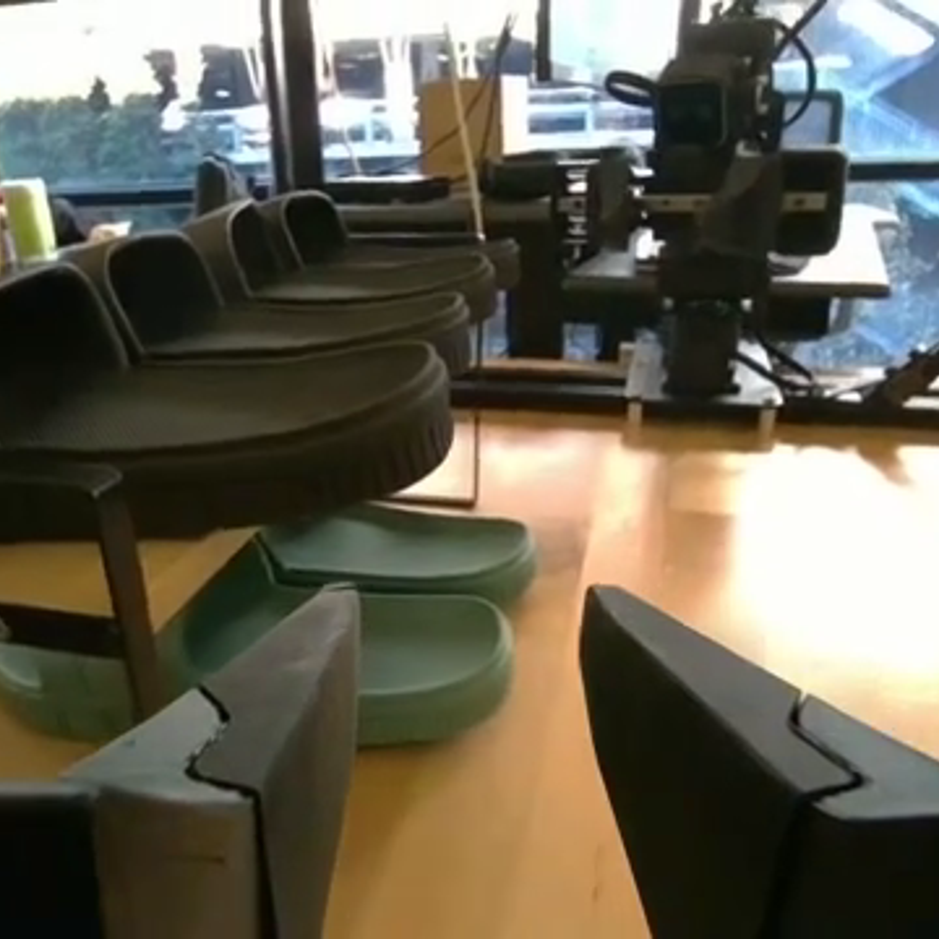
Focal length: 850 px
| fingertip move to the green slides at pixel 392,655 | 14 mm to the left, 154 mm down and 239 mm forward |
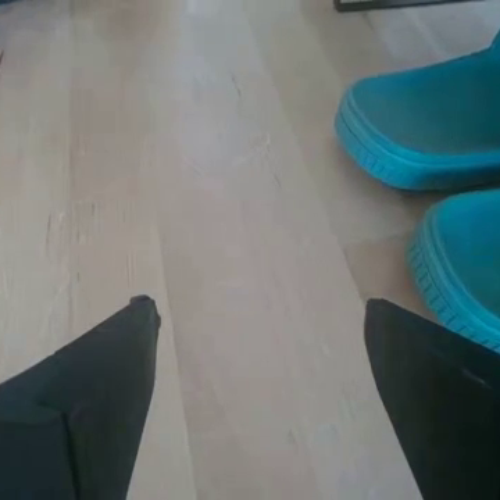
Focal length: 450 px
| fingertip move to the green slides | 138 mm to the right, 48 mm up and 189 mm forward |
